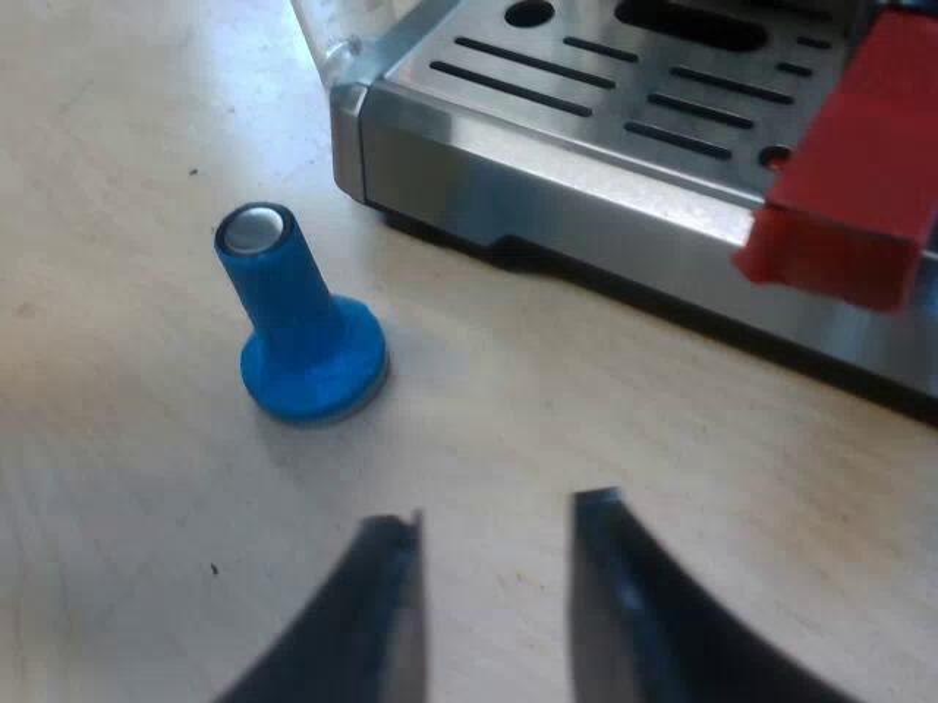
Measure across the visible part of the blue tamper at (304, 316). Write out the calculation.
Real size ≈ 7.3 cm
Edge pixels: (281, 205), (327, 420)
Size in the image = sqrt((327 - 281)^2 + (420 - 205)^2) = 220 px
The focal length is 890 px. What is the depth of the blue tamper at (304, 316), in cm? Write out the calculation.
Distance from the camera = focal length * real size / size in the image = 890 * 7.3 / 220 = 29.5 cm
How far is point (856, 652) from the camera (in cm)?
23.8
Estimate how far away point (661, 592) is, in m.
0.087
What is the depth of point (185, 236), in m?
0.372
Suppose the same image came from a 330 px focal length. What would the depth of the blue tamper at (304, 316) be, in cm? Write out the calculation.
Distance from the camera = focal length * real size / size in the image = 330 * 7.3 / 220 = 10.9 cm
